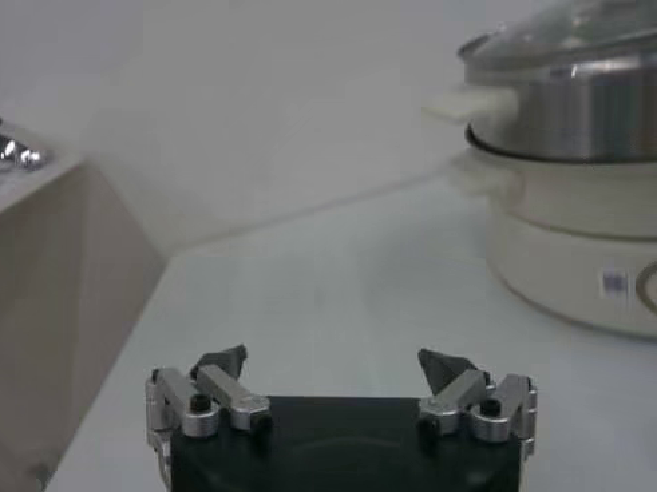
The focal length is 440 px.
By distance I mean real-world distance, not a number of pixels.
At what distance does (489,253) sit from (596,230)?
0.163 m

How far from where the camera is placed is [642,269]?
1.004 feet

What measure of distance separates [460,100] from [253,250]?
416 mm

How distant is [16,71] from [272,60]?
0.367 meters

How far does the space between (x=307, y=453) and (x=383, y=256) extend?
1.427 ft

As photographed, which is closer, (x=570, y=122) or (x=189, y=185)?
(x=570, y=122)

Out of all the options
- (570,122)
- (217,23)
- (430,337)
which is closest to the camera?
(570,122)

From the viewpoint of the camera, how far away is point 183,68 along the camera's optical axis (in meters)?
0.632

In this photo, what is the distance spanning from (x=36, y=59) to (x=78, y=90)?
6.4 cm

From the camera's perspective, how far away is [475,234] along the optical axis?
54.1cm

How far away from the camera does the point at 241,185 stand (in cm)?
71.6

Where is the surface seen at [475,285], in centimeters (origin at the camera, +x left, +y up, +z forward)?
(-15.1, -4.1, 45.7)

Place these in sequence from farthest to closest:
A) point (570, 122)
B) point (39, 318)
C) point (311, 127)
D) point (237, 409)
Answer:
point (39, 318)
point (311, 127)
point (570, 122)
point (237, 409)

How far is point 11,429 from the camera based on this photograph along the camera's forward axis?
91.4 cm

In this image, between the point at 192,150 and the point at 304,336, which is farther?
the point at 192,150

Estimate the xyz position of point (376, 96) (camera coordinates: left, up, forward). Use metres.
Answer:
(-0.073, 0.225, 0.669)

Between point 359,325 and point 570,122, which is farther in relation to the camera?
point 359,325

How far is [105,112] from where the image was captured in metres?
0.651

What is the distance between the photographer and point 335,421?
0.502ft

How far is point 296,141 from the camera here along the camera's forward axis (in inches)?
27.14

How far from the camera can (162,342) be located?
51.9 centimetres

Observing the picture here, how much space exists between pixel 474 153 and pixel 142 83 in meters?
0.498

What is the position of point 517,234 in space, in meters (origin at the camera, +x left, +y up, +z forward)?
(-0.161, 0.010, 0.378)
